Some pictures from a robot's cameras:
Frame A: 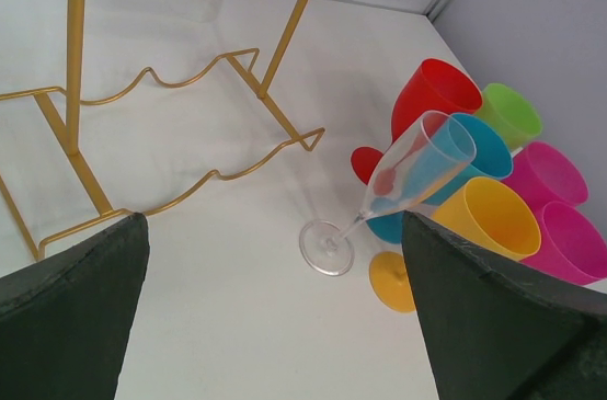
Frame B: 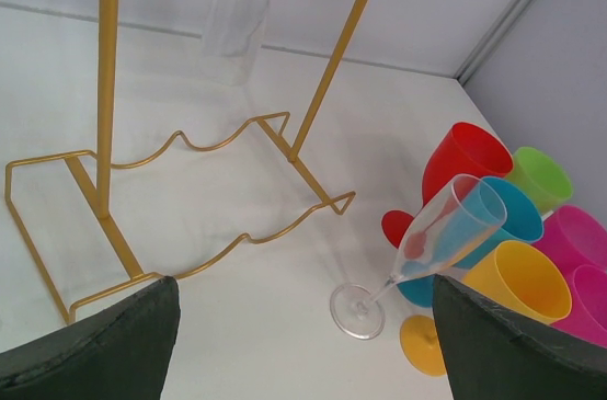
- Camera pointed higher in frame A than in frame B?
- No
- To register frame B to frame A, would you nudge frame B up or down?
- Up
